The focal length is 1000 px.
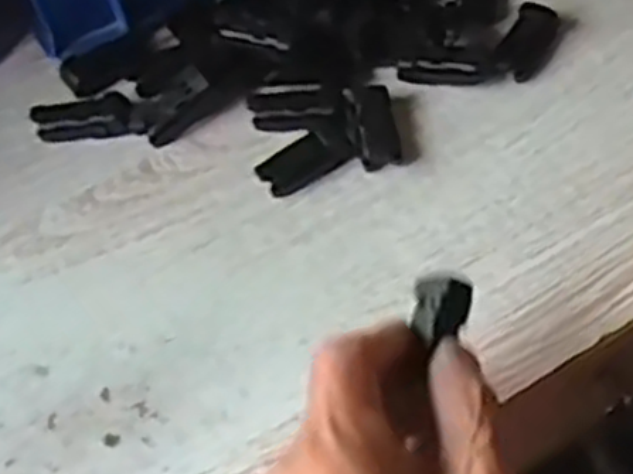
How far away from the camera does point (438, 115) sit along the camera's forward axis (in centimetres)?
49.6

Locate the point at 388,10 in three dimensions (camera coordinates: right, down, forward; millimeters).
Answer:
(39, -122, 535)

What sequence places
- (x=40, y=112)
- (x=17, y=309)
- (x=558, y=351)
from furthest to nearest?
1. (x=40, y=112)
2. (x=17, y=309)
3. (x=558, y=351)

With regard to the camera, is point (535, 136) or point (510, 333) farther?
point (535, 136)

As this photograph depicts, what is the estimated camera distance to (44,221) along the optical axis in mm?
491

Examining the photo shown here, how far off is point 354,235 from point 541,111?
0.379 ft

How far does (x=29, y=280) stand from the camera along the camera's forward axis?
47.2 centimetres

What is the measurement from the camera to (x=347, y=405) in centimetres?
32.8

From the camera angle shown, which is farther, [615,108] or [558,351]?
[615,108]

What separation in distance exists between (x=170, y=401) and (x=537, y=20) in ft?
0.860

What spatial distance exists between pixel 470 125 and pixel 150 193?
16.0 centimetres

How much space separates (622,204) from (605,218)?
0.012 meters

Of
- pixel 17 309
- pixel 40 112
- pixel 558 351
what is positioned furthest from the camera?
pixel 40 112

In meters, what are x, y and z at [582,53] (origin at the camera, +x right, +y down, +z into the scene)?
(0.137, -0.095, 0.508)

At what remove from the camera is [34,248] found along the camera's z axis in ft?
1.583

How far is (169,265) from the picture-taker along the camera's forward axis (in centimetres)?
47.0

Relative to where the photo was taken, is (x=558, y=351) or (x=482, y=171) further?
(x=482, y=171)

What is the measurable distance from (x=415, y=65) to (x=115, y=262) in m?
0.176

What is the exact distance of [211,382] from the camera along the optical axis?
1.427 feet

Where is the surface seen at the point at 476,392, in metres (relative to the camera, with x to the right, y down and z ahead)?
(0.055, 0.053, 0.344)

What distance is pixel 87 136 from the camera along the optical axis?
0.513 m

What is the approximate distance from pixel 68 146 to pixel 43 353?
114mm

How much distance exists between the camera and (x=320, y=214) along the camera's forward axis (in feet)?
1.551
